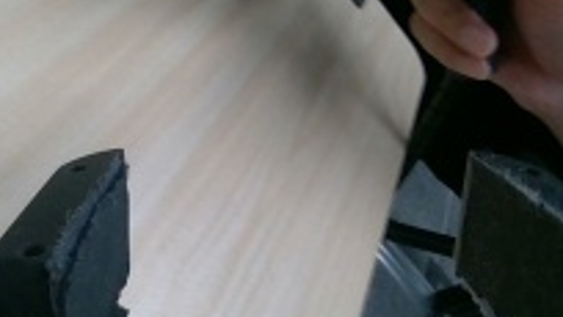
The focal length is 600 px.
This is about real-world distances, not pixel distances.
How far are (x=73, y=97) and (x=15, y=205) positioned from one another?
0.150 feet

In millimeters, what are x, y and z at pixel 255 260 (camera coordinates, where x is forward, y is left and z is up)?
(229, 10, -39)

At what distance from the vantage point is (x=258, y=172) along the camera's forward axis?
0.831 feet

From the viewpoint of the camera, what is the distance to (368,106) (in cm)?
35.2

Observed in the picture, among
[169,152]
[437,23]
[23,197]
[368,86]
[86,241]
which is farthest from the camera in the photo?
[368,86]

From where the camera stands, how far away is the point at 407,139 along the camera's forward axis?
1.217 feet

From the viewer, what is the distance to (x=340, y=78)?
342mm

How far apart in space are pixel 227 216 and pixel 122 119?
5.4cm

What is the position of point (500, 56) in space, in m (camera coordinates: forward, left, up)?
(0.296, -0.105, 0.049)

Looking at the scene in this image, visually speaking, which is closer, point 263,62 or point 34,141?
point 34,141

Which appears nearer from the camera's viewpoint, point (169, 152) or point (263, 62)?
point (169, 152)

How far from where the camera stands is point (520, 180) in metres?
0.088

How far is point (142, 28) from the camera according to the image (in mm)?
237

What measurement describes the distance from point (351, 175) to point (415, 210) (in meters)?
1.345

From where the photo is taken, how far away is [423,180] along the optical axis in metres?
1.715

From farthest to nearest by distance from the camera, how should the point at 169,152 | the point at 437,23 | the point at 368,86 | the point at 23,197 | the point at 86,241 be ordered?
the point at 368,86 > the point at 437,23 > the point at 169,152 > the point at 23,197 > the point at 86,241

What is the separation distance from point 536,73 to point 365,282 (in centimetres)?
13.0

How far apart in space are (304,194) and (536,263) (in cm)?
19.0

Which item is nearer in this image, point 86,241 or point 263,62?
point 86,241

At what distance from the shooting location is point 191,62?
0.251 m

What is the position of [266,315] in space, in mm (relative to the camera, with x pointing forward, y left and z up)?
(222, 6, -58)

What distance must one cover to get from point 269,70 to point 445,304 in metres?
1.326

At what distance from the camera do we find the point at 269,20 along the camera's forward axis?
31.2 cm
